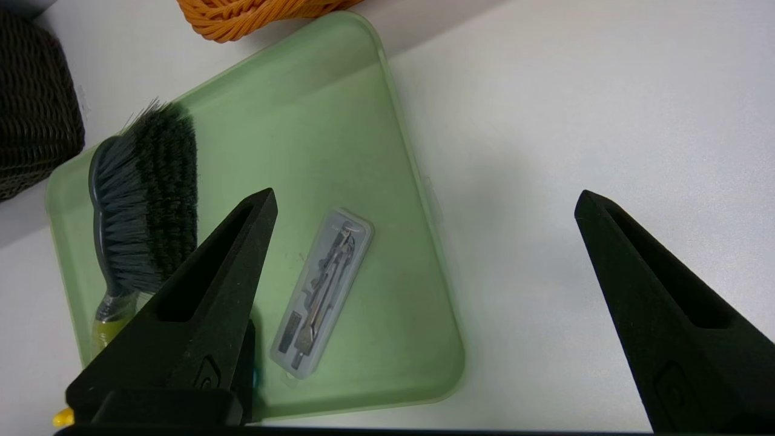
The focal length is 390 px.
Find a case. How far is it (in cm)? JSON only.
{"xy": [320, 291], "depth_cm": 27.6}
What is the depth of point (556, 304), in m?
0.23
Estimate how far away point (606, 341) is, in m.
0.22
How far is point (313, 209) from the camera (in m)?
0.29
